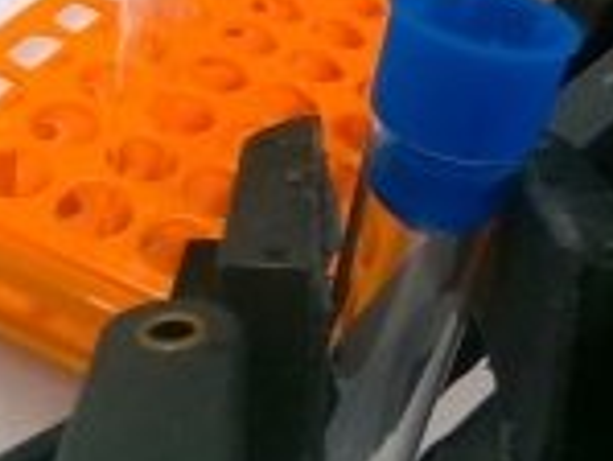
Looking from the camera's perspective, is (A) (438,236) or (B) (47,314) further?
(B) (47,314)

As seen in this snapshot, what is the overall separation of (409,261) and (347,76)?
18.8 centimetres

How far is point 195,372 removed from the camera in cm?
6.7

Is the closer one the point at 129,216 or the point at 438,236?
the point at 438,236

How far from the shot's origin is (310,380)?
79 mm

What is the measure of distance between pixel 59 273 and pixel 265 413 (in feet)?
0.42

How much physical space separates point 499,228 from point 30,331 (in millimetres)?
159

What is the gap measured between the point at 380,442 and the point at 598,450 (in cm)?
2.5

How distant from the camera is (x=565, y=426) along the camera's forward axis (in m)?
0.08

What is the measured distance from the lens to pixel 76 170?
0.714 ft

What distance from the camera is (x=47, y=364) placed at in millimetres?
234

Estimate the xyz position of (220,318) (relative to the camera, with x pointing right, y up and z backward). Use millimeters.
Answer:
(-7, -7, -74)

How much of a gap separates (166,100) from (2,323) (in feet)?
0.24

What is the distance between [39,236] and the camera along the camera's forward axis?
0.20m

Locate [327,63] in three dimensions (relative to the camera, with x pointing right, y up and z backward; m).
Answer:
(0.006, 0.052, -0.275)

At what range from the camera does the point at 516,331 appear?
0.09 m

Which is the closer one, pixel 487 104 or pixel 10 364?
pixel 487 104

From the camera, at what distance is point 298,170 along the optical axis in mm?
94

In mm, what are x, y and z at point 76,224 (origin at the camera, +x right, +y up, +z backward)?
(-55, 2, -213)

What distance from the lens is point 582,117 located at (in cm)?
12.9
